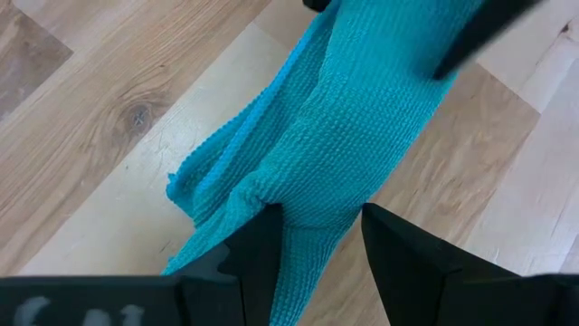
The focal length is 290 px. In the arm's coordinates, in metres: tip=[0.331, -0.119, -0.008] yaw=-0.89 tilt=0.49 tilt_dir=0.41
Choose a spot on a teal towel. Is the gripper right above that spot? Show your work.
Teal towel: at (344, 136)
Going straight down, the gripper lands at: (319, 216)
Error right in the picture: about 0.004 m
Error up in the picture: about 0.025 m
Picture right, in the arm's axes = (cos(yaw), sin(yaw)) = (cos(-0.89), sin(-0.89)) = (0.629, -0.777)
Picture up, in the arm's axes = (-sin(yaw), cos(yaw)) = (0.777, 0.629)
Move = error right * picture right + error up * picture up = 0.004 * (0.629, -0.777) + 0.025 * (0.777, 0.629) = (0.022, 0.013) m
New position = tip + move = (0.331, -0.119) + (0.022, 0.013) = (0.353, -0.106) m
Distance to move = sqrt(0.022^2 + 0.013^2) = 0.026 m
Lined up (within 0.02 m)? 0.026 >= 0.02, so no
